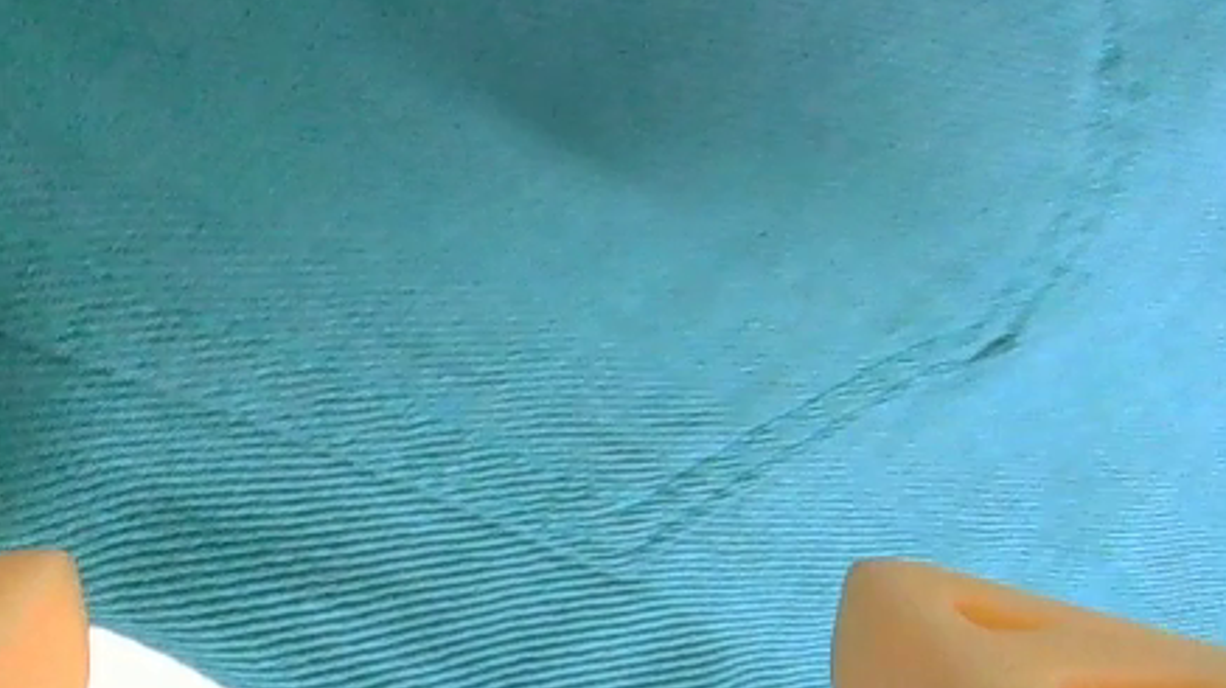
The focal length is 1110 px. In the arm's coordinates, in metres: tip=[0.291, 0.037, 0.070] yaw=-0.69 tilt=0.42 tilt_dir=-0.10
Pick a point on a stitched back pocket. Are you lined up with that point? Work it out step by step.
Stitched back pocket: at (500, 57)
Spot straight below the gripper: (341, 423)
Gap right in the image: about 0.024 m
Gap up in the image: about 0.042 m
Image right, in the arm's axes = (cos(yaw), sin(yaw)) = (cos(-0.69), sin(-0.69)) = (0.771, -0.637)
Image up, in the arm's axes = (-sin(yaw), cos(yaw)) = (0.637, 0.771)
Move = gap right * image right + gap up * image up = 0.024 * (0.771, -0.637) + 0.042 * (0.637, 0.771) = (0.045, 0.017) m
Target = tip + move = (0.291, 0.037) + (0.045, 0.017) = (0.336, 0.054) m
Length of the move = sqrt(0.045^2 + 0.017^2) = 0.048 m
Lined up (within 0.02 m)? 0.048 >= 0.02, so no
